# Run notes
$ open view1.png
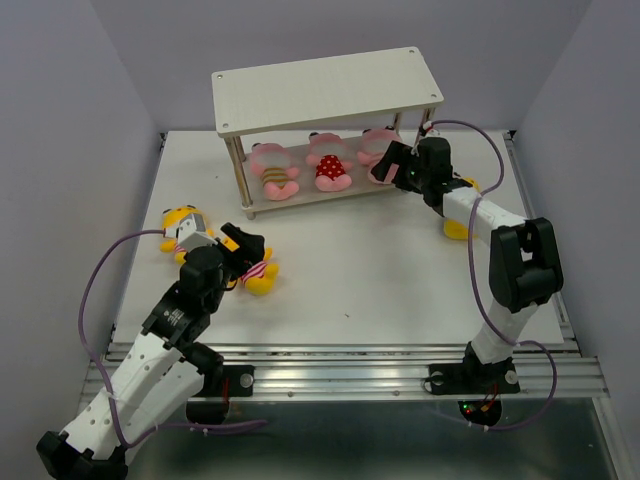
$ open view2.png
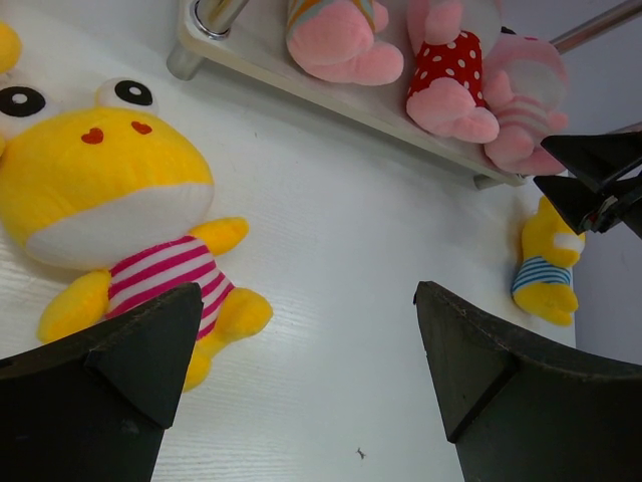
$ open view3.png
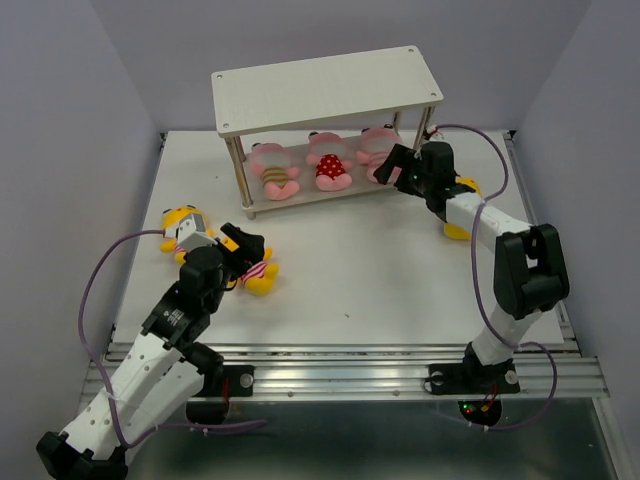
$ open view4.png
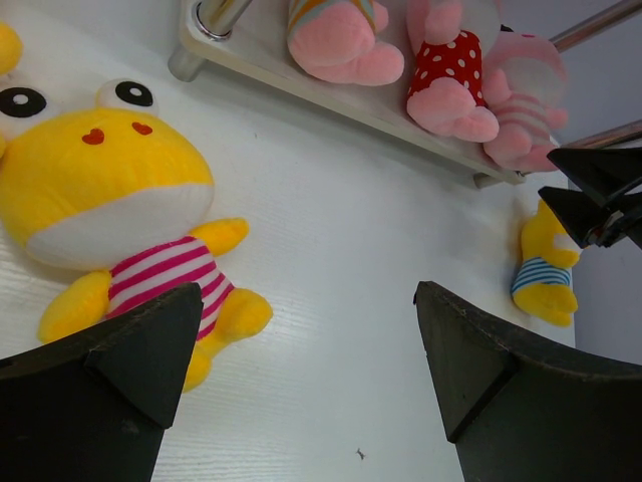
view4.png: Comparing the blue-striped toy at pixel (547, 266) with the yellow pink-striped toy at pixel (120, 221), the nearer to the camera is the yellow pink-striped toy.
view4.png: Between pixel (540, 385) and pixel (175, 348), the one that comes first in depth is pixel (540, 385).
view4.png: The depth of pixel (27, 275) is 9.5 in.
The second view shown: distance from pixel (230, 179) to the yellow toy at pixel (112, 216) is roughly 5.5 in
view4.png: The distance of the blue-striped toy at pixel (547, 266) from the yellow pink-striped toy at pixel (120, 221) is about 22.9 in.
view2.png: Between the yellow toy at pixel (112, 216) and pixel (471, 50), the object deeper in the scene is pixel (471, 50).
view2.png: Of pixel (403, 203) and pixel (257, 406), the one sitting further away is pixel (403, 203).
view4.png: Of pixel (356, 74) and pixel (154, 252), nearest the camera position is pixel (154, 252).
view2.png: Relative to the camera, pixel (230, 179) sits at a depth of 13.4 in.
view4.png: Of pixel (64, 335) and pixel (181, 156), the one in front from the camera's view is pixel (64, 335).
